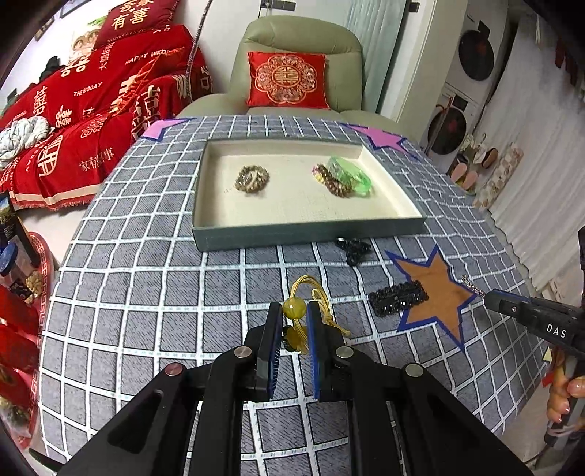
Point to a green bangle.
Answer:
(348, 174)

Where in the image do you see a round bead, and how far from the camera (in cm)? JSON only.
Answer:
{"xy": [294, 307], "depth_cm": 11.9}

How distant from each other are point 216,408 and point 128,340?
167 mm

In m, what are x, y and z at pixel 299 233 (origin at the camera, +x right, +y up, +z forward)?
(0.004, 0.018, 0.232)

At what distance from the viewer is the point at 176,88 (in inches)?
26.29

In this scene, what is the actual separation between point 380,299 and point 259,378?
0.583 ft

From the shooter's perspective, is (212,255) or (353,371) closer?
(353,371)

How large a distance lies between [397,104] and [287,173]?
1.23m

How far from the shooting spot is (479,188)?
1.65 meters

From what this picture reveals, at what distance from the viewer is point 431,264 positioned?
0.864 ft

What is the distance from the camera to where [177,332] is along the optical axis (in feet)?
0.55

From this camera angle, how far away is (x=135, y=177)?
289mm

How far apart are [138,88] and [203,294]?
43.58 inches

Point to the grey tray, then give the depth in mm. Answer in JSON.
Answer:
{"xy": [311, 230], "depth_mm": 234}

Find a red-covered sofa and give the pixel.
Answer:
(91, 109)

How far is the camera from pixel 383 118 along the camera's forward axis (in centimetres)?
89.0

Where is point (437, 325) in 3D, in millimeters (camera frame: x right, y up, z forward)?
(158, -84, 206)

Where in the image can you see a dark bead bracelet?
[331,181]

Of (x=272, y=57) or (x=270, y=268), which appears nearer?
(x=270, y=268)

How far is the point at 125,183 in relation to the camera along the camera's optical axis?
276 mm

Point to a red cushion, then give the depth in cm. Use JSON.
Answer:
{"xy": [287, 80], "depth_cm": 87.7}

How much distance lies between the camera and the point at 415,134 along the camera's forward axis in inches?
47.18

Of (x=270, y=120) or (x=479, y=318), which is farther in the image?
(x=270, y=120)
